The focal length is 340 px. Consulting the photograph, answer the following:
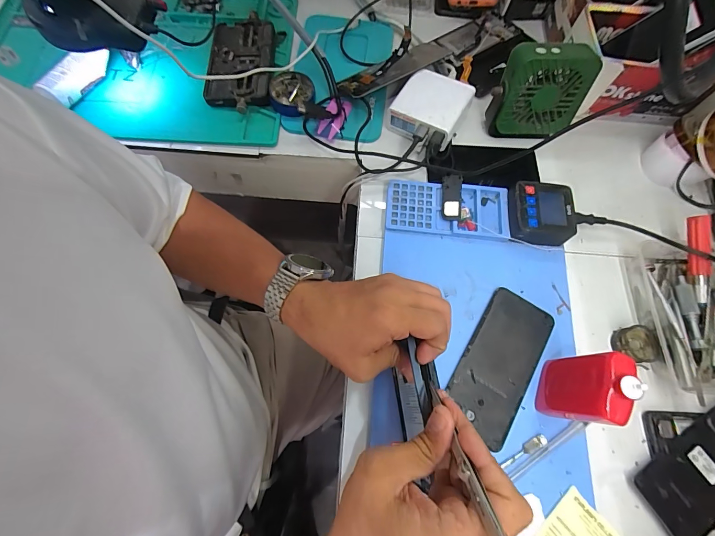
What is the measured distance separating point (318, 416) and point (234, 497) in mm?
209

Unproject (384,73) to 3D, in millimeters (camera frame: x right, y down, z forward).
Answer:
(37, -261, 459)

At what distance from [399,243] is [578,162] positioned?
0.293 metres

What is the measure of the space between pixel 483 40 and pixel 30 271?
60.1 cm

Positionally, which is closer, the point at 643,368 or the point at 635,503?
the point at 635,503

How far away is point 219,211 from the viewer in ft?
1.258

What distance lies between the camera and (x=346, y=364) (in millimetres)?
289

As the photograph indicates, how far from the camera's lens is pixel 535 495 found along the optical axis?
1.083 feet

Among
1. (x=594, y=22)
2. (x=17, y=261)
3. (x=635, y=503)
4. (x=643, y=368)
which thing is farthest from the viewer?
(x=594, y=22)

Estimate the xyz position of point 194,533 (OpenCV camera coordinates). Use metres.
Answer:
(-0.147, 0.240, 0.309)

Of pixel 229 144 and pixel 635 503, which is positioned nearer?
pixel 635 503

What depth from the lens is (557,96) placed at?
41.6 cm

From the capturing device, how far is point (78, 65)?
18.29 inches

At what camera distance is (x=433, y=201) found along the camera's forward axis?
16.67 inches

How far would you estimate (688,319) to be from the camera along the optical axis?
1.258 feet

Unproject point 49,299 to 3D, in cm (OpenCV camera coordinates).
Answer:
(-17.2, 1.8, 19.2)

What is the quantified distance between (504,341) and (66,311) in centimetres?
37.8

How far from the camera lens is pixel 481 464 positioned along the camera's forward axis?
0.671ft

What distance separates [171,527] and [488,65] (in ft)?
2.202

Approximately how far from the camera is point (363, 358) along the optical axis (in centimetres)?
28.2

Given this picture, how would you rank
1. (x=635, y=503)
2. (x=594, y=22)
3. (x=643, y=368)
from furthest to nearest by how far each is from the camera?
(x=594, y=22) → (x=643, y=368) → (x=635, y=503)

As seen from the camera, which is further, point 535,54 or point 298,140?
point 298,140

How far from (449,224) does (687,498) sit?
1.169 ft
